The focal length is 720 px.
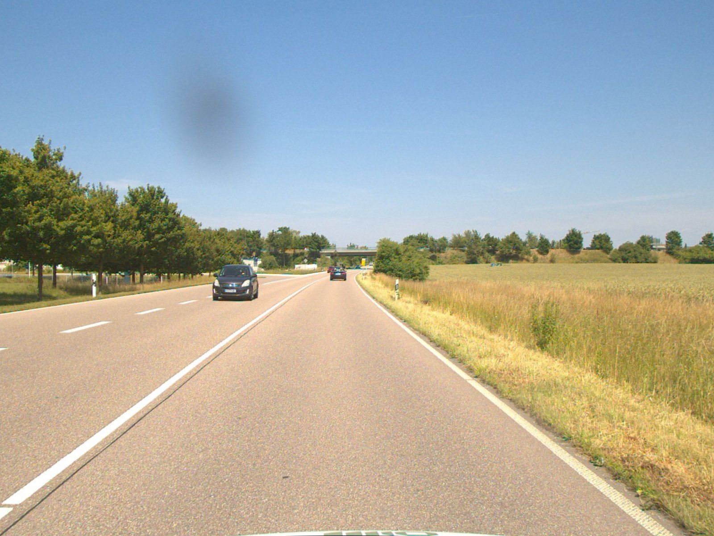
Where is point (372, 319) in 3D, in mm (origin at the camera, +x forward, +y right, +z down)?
(20528, 446, 1395)

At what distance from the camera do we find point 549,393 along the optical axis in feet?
27.1

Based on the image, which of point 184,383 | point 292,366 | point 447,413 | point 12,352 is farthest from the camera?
point 12,352

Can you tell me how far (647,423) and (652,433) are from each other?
657 millimetres

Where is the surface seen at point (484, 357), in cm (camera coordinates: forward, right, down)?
(1138, 201, 134)

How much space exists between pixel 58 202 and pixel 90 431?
3256 centimetres

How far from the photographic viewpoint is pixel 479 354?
468 inches

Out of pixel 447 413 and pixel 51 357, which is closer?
pixel 447 413

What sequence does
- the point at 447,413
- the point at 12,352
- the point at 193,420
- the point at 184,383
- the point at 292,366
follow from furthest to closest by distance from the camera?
the point at 12,352
the point at 292,366
the point at 184,383
the point at 447,413
the point at 193,420

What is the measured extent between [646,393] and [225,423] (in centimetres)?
557

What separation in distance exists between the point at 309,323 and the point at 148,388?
406 inches

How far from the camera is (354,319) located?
2087 centimetres

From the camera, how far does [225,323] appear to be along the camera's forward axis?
1877 centimetres

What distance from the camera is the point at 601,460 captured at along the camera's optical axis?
226 inches

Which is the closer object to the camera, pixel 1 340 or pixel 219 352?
pixel 219 352

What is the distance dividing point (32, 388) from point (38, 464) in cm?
356

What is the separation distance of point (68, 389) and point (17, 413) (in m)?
1.45

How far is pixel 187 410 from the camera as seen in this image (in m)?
7.58

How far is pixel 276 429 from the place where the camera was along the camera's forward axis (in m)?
6.77

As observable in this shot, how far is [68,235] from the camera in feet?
121

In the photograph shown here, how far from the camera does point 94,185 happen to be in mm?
47430

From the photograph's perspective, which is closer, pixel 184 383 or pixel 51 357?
pixel 184 383

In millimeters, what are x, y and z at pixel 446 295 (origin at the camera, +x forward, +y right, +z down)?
(27346, 3385, 1005)
